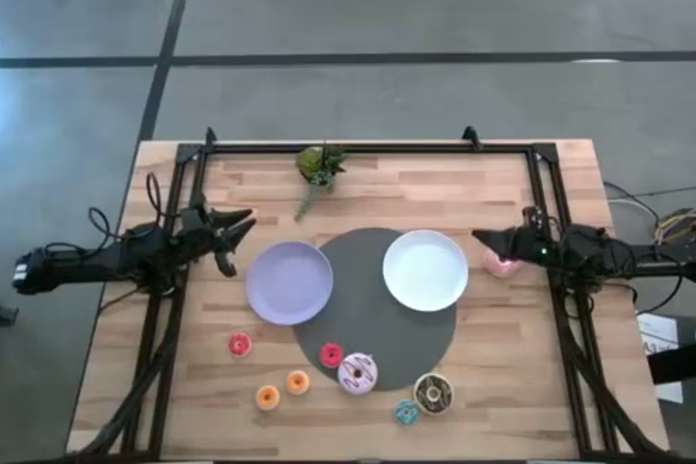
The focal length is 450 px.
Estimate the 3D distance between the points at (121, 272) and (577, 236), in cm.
83.9
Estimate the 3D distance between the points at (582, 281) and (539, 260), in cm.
11.9
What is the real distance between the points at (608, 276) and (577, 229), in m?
0.13
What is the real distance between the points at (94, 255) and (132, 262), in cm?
9.6
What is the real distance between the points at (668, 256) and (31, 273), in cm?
121.5
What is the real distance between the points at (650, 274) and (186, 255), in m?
0.93
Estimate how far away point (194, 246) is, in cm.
85.1
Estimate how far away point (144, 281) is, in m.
0.91
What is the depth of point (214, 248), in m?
0.88
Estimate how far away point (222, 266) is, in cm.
83.0
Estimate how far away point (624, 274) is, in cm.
90.7
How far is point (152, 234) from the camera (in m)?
0.79
